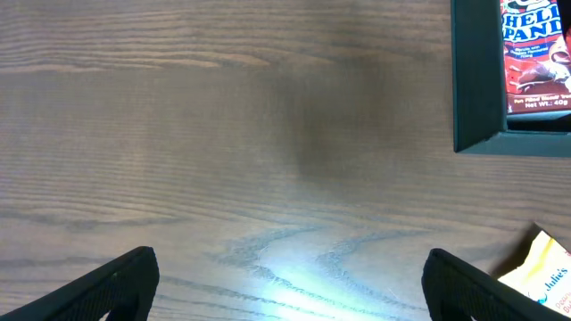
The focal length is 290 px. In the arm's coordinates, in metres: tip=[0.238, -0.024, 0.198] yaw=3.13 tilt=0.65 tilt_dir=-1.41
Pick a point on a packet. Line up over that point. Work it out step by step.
Packet: at (540, 279)
Going straight down, the gripper lands at: (312, 230)
Error right in the picture ≈ 0.197 m
Error up in the picture ≈ -0.037 m
Picture right, in the arm's axes = (cos(yaw), sin(yaw)) = (cos(3.13), sin(3.13)) = (-1.000, 0.012)
Picture up, in the arm's axes = (-sin(yaw), cos(yaw)) = (-0.012, -1.000)
Move = error right * picture right + error up * picture up = 0.197 * (-1.000, 0.012) + (-0.037) * (-0.012, -1.000) = (-0.197, 0.039) m
Goal = tip + move = (0.238, -0.024) + (-0.197, 0.039) = (0.041, 0.015) m
Length of the move = sqrt((-0.197)^2 + 0.039^2) = 0.201 m
Lined up before the move (within 0.02 m)? 0.201 >= 0.02, so no
